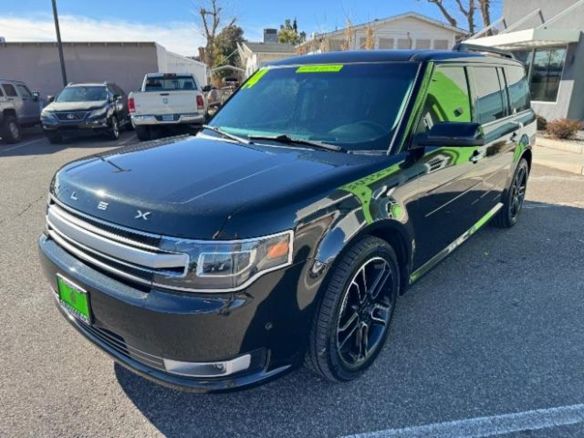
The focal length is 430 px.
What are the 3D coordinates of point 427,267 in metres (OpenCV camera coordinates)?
(1.02, 0.36, 3.21)

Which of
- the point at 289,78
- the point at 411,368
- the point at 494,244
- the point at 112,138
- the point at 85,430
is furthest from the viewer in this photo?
the point at 112,138

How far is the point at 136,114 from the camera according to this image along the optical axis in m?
11.9

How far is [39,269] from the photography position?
13.5 feet

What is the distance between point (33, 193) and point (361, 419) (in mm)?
6777

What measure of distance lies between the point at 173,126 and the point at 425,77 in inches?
409

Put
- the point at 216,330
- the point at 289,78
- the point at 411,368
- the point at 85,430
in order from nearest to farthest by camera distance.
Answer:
the point at 216,330 → the point at 85,430 → the point at 411,368 → the point at 289,78

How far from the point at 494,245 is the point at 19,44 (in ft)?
75.7

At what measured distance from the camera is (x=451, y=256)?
4.08 meters

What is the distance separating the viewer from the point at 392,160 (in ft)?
8.55

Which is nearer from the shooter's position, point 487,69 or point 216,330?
point 216,330

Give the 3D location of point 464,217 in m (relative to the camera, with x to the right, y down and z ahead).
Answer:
(1.46, -0.01, 3.63)

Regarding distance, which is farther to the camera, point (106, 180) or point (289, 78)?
point (289, 78)

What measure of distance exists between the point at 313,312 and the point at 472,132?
149 centimetres

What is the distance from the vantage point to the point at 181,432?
7.26 ft

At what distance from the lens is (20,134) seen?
14742mm

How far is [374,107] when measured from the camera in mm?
2930

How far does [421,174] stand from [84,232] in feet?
6.72

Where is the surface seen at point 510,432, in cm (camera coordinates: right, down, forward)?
(112, 110, 220)

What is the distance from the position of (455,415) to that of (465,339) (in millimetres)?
796

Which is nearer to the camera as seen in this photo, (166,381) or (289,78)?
(166,381)

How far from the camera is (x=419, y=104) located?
2877mm

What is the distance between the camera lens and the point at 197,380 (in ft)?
6.44
